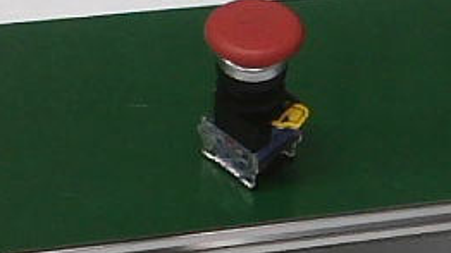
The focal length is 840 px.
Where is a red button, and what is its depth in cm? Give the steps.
Position in the image: (253, 33)
Edges: (205, 33), (303, 33)
Span in pixels = 303 − 205 = 98 px
Real span ≈ 3.9 cm
Distance = focal length × real span ÷ span in pixels = 840 × 3.9 ÷ 98 = 33.4 cm
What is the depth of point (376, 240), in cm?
38.1
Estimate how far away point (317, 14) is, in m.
0.449
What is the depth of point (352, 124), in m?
0.397
